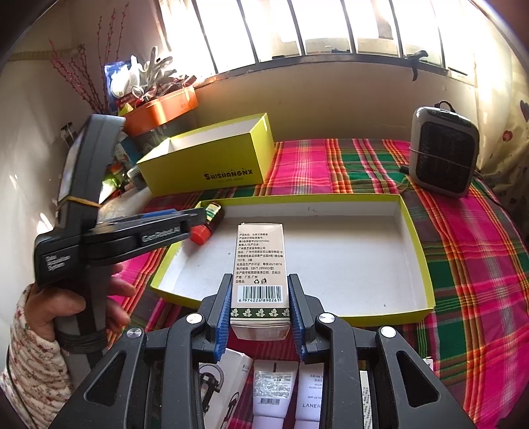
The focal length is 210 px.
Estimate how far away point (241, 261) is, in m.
0.117
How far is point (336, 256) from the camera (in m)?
0.211
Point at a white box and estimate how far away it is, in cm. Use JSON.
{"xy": [225, 383], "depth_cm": 11.7}
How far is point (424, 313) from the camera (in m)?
0.115
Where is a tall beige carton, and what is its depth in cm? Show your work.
Location: (260, 264)
Edge pixels: (233, 281), (287, 281)
Size in pixels = 287 − 233 = 54 px
Actual size ≈ 2.9 cm
Depth = focal length × actual size ÷ size in pixels = 210 × 2.9 ÷ 54 = 11.3 cm
